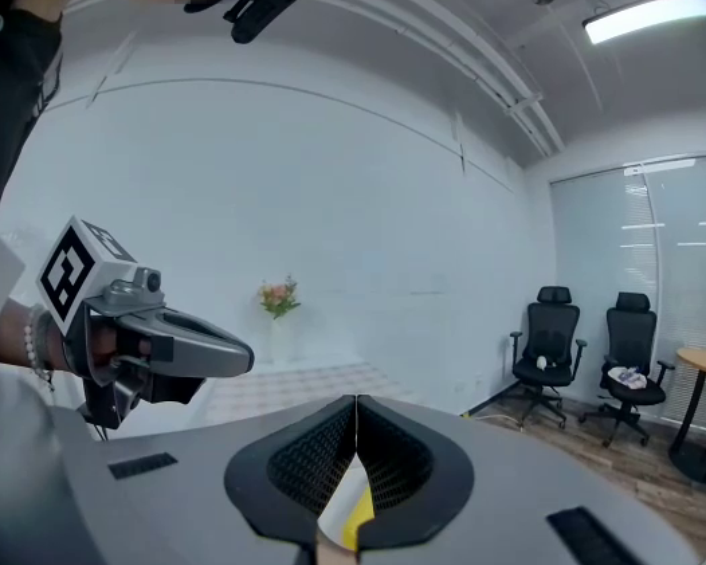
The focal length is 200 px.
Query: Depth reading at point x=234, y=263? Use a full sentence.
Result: Seen from the camera, point x=234, y=263 lies at a depth of 2.6 ft.
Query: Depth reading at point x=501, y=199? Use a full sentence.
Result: Seen from the camera, point x=501, y=199 lies at a depth of 5.2 ft.
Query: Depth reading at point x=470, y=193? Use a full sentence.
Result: Seen from the camera, point x=470, y=193 lies at a depth of 4.5 ft.
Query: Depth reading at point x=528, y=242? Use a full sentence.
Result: Seen from the camera, point x=528, y=242 lies at a depth of 5.9 ft.
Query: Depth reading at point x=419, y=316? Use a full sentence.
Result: Seen from the camera, point x=419, y=316 lies at a depth of 3.8 ft.
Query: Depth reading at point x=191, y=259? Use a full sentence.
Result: Seen from the camera, point x=191, y=259 lies at a depth of 2.4 ft.
